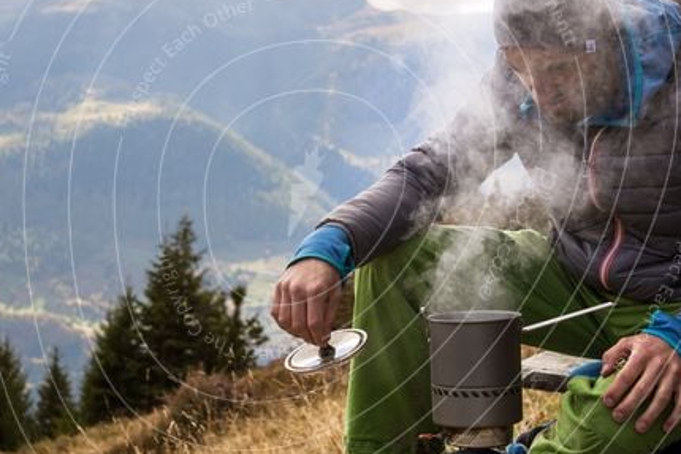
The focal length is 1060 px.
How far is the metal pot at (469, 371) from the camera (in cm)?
176.6
